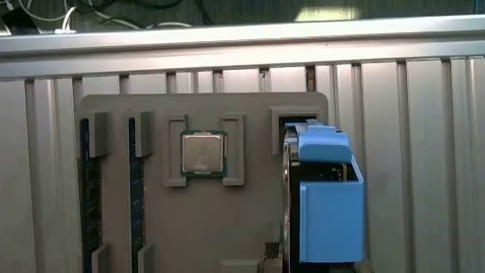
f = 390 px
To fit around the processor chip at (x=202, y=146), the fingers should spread 1.4 inches.
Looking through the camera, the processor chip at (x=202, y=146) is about 12.3 inches away.
